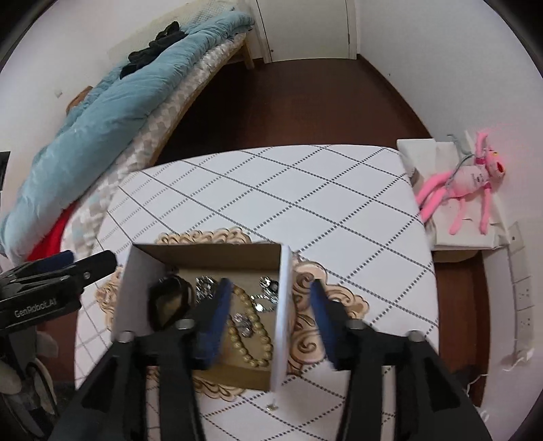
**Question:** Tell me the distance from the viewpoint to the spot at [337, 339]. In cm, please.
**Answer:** 7.3 centimetres.

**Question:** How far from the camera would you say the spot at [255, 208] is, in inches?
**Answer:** 10.8 inches.

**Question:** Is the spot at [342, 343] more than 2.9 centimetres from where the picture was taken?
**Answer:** Yes.

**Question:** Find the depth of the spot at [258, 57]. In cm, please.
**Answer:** 154.9 centimetres.

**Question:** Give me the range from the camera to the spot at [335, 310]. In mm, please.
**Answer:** 88 millimetres.

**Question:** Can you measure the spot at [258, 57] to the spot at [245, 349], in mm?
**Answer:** 2286 millimetres.

